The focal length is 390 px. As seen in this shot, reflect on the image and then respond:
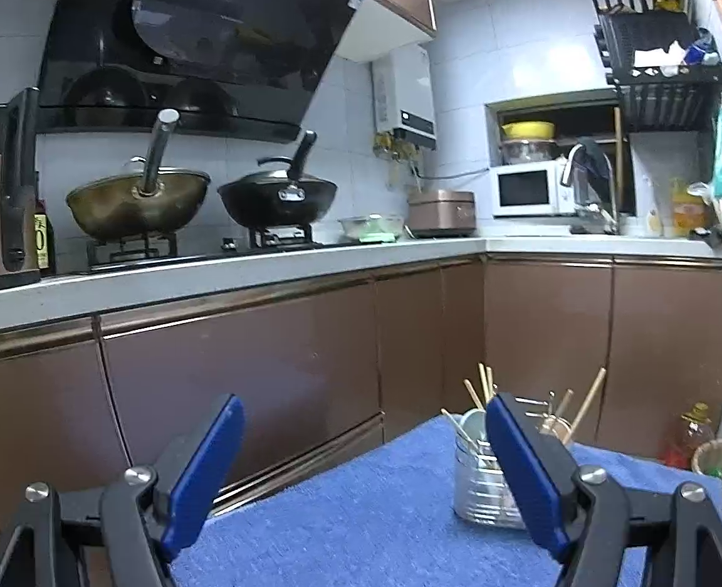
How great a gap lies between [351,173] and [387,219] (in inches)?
14.61

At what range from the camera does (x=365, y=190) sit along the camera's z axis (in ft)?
5.464

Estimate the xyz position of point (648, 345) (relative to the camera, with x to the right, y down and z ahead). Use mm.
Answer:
(888, 163, 936)

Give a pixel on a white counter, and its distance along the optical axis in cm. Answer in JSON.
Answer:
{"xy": [182, 271], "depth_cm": 50.4}

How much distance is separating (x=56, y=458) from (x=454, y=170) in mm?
1964

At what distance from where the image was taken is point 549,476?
3.06 inches

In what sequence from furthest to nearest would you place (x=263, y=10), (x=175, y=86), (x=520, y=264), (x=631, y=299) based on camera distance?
(x=520, y=264) > (x=631, y=299) > (x=175, y=86) > (x=263, y=10)

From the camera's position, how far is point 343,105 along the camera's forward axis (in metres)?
1.533

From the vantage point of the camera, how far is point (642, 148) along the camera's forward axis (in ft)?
4.087

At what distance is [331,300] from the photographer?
74.4 cm

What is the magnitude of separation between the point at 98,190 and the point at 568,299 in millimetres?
1289

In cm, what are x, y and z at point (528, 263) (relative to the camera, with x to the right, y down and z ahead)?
(55.3, -9.8, 118.8)

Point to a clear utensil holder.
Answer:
(477, 490)

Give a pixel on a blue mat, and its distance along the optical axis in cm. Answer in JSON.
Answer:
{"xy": [359, 560], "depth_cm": 37.5}

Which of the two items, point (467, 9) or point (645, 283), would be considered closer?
point (645, 283)

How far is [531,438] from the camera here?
9.4 cm

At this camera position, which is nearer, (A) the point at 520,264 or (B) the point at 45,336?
(B) the point at 45,336

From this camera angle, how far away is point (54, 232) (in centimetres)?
76.8

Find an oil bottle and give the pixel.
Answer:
(693, 431)

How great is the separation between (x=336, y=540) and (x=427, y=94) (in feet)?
6.270

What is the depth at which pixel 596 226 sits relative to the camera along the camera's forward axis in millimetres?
1413
